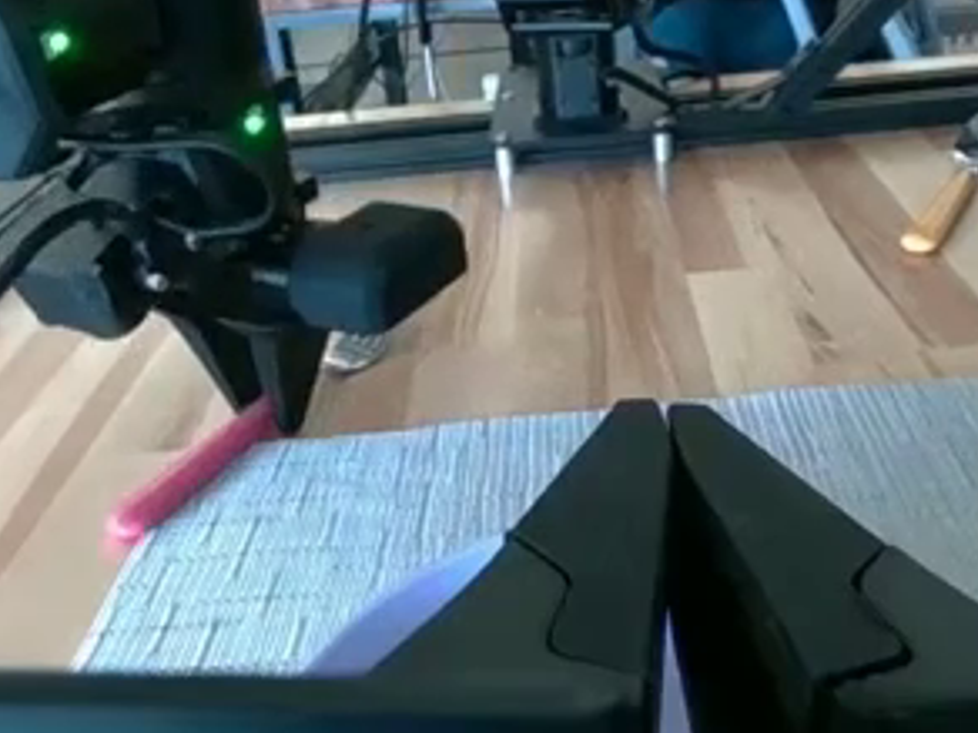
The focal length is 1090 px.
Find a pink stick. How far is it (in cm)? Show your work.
Pixel: (152, 503)
Edge pixels: (112, 535), (272, 413)
Size in the image = √((272 − 112)² + (535 − 413)²) = 201 px
True size ≈ 7.3 cm
Depth = focal length × true size ÷ size in the image = 1090 × 7.3 ÷ 201 = 39.6 cm
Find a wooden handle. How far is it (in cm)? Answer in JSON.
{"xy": [926, 235], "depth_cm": 51.7}
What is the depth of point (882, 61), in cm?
73.1
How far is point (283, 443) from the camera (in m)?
0.418
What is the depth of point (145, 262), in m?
0.356
